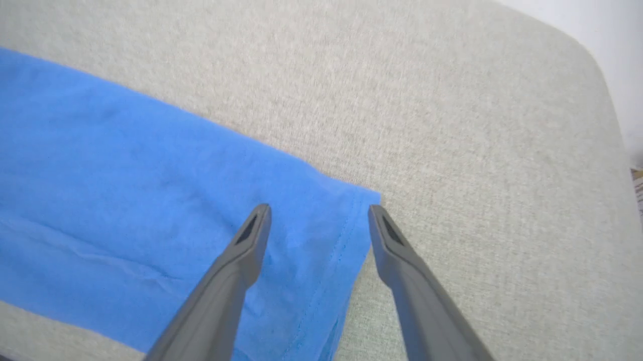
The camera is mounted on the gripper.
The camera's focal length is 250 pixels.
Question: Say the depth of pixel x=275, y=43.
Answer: 20.4 cm

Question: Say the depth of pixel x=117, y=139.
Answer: 15.8 cm

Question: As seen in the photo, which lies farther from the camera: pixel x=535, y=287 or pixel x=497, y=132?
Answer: pixel x=497, y=132

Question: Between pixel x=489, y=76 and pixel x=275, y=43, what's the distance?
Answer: 20.0 cm

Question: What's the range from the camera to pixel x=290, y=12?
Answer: 22.1 cm

